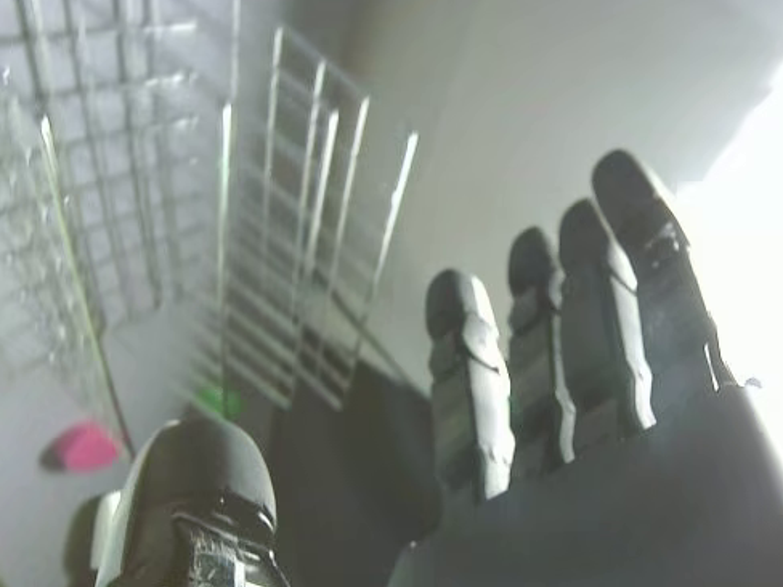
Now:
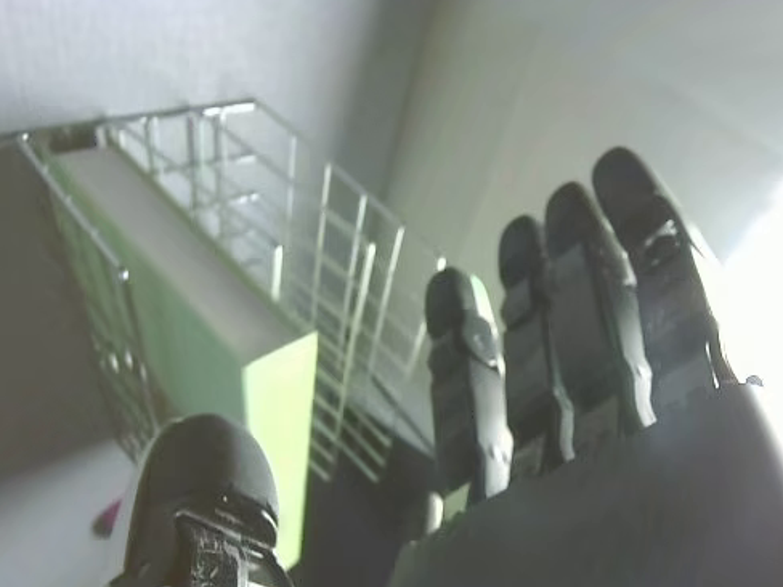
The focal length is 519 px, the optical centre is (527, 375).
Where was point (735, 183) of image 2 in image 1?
[727, 68]
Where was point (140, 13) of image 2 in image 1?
out of view
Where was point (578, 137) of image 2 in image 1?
[558, 14]
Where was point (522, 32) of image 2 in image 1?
out of view
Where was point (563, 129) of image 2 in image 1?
[542, 4]
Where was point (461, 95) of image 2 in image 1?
out of view
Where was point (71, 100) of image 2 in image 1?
out of view
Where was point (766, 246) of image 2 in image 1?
[755, 140]
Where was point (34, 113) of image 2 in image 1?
out of view
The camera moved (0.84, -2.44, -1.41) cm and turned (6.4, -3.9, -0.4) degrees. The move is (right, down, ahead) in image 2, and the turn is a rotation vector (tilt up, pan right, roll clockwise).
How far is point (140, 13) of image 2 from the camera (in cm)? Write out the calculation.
Same point in image 1: out of view, so can't triangulate
Estimated depth ≈ 21.2 cm
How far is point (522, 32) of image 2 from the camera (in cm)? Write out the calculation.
Same point in image 1: out of view, so can't triangulate
Estimated depth ≈ 34.4 cm
